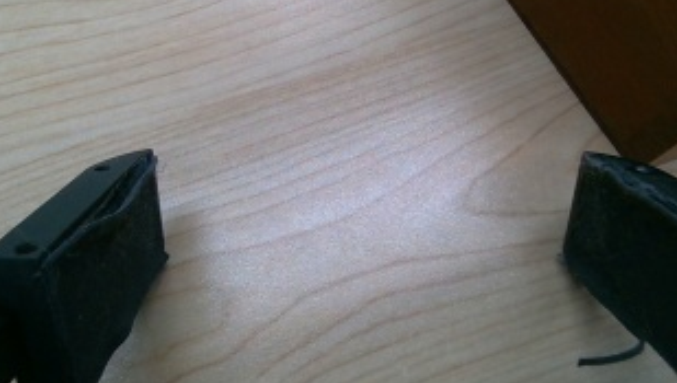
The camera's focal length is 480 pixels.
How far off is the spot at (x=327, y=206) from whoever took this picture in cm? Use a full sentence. The distance between the camera and the spot at (x=327, y=206) comes out to 10.5 cm.
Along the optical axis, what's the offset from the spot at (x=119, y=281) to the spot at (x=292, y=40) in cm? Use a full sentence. The spot at (x=292, y=40) is farther from the camera than the spot at (x=119, y=281) by 4.9 cm.
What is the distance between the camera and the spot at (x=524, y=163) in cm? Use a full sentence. The spot at (x=524, y=163) lies at roughly 11.1 cm from the camera.
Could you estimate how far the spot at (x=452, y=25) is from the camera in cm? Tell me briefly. The depth of the spot at (x=452, y=25) is 12.6 cm.
